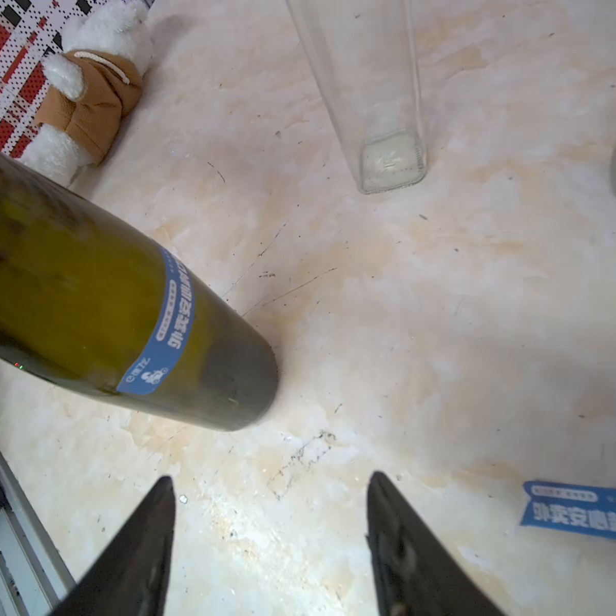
Q: Operator question: is the loose blue label @ x=607, y=515 to the gripper's left in this view?
A: Nope.
Q: By how much should the gripper move forward to bring its tips level with the loose blue label @ x=607, y=515 (centimeters)? Don't use digits.
A: Four centimetres.
Q: How much up-down offset separates the loose blue label @ x=607, y=515 from the TCP's approach line in the tool frame (centimeters)? Don't use digits.
A: Seven centimetres down.
